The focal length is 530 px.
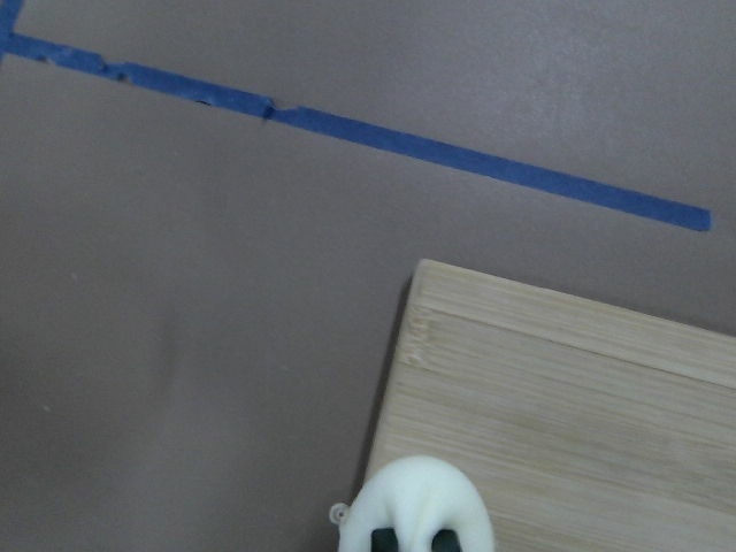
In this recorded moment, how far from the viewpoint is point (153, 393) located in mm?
218

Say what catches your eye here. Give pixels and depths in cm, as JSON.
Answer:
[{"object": "squeezed bun", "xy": [420, 507], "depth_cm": 15.6}]

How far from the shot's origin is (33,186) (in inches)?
9.00

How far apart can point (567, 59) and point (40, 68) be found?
23.5cm

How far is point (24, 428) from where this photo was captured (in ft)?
0.708

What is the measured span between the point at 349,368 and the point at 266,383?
0.113ft

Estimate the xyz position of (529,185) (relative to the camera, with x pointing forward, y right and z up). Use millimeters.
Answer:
(231, 70, 39)

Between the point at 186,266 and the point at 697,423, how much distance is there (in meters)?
0.213

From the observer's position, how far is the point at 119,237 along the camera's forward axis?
22.6 centimetres

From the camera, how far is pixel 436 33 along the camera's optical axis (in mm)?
240

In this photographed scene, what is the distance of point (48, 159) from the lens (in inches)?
9.06

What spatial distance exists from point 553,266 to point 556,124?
0.063m

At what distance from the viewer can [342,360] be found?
0.722 ft

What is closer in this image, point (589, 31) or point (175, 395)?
point (175, 395)

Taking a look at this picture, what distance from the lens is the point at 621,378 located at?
0.205 metres

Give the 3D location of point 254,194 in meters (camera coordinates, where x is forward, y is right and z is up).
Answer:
(0.229, -0.049, 0.034)

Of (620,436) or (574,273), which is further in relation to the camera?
(574,273)

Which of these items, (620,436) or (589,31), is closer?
(620,436)
